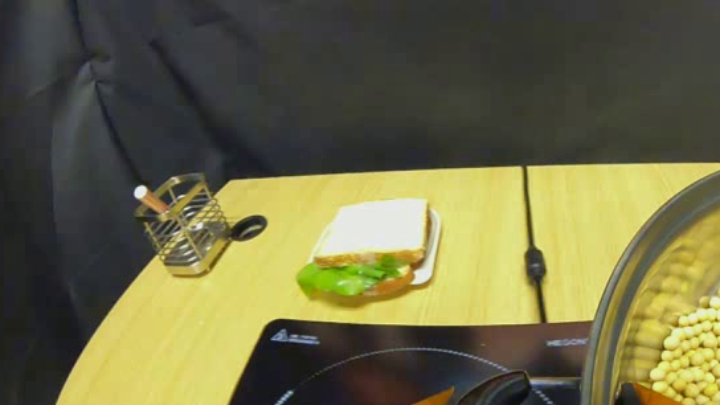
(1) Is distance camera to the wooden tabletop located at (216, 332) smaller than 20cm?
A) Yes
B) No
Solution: B
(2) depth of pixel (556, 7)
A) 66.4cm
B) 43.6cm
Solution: B
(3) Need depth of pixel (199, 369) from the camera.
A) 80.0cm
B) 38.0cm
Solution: B
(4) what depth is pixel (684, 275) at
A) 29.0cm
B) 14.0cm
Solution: B
